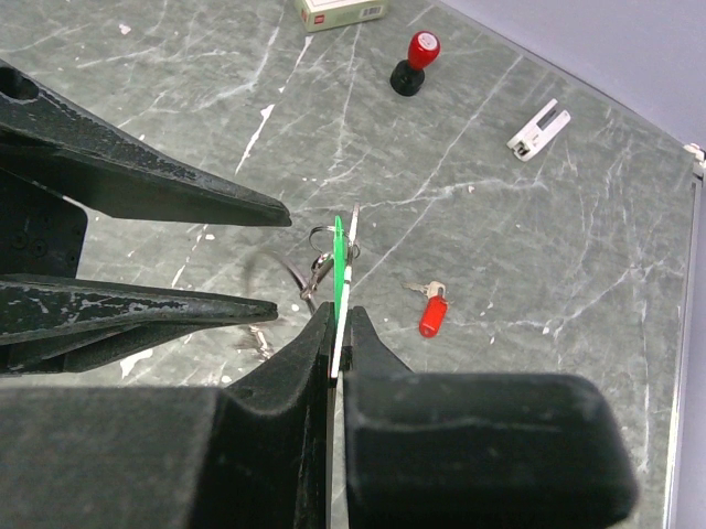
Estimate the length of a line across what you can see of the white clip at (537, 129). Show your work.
Physical size ≈ 3.6 cm
Edges: (529, 121), (548, 141)
Apparent size = √((548 − 529)² + (141 − 121)²) = 28 px
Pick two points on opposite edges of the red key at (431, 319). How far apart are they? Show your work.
Physical size ≈ 5.0 cm
Edges: (424, 337), (441, 296)
Apparent size = √((441 − 424)² + (337 − 296)²) = 44 px
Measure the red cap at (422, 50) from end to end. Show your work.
Physical size ≈ 3.5 cm
Edges: (408, 50), (439, 50)
Apparent size = 439 − 408 = 31 px
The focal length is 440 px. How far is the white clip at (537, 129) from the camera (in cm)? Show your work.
Distance from the camera = focal length × physical size ÷ apparent size = 440 × 3.6 ÷ 28 = 56.6 cm
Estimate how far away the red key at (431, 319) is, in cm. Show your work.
Distance from the camera = focal length × physical size ÷ apparent size = 440 × 5.0 ÷ 44 = 50.0 cm
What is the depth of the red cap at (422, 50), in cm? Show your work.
Distance from the camera = focal length × physical size ÷ apparent size = 440 × 3.5 ÷ 31 = 49.7 cm
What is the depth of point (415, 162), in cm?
53.1
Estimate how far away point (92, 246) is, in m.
0.406
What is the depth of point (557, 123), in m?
0.576
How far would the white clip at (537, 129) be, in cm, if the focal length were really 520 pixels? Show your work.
Distance from the camera = focal length × physical size ÷ apparent size = 520 × 3.6 ÷ 28 = 66.9 cm
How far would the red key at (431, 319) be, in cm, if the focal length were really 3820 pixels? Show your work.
Distance from the camera = focal length × physical size ÷ apparent size = 3820 × 5.0 ÷ 44 = 434.1 cm
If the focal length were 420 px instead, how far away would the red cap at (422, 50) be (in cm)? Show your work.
Distance from the camera = focal length × physical size ÷ apparent size = 420 × 3.5 ÷ 31 = 47.4 cm
